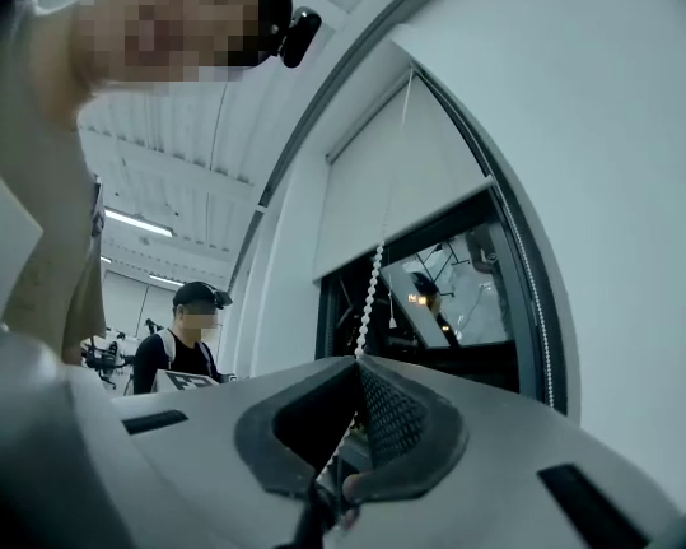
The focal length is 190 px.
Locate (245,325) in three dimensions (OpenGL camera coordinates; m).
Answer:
(-0.790, -0.414, -1.460)

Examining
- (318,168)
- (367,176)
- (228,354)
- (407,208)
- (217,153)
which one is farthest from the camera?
(228,354)

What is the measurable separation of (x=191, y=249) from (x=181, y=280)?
2554 millimetres

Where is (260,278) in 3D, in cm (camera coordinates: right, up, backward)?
(-72.7, -3.8, -163.6)

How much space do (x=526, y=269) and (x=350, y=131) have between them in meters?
1.149

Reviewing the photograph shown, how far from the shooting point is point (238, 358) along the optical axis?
1.357 metres

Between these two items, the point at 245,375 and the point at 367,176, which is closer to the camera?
the point at 367,176

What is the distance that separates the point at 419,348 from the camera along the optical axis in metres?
1.035

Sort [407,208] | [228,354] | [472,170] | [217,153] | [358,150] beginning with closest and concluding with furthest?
[472,170]
[407,208]
[358,150]
[217,153]
[228,354]

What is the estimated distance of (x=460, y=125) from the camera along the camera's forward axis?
1.256 feet

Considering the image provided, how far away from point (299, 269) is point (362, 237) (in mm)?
353

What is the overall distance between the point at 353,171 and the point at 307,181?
307 millimetres

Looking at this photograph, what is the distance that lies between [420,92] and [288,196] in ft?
2.581

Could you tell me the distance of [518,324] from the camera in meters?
0.270

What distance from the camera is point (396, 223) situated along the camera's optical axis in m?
0.514

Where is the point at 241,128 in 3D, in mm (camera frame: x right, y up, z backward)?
(-859, 1176, -1236)

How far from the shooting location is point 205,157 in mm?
1479

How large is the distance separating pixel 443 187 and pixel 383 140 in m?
0.479

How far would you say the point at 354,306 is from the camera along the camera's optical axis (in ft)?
3.069

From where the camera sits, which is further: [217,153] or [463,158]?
[217,153]

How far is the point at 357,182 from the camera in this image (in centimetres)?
78.8

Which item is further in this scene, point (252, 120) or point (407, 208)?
point (252, 120)

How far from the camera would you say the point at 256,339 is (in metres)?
0.685
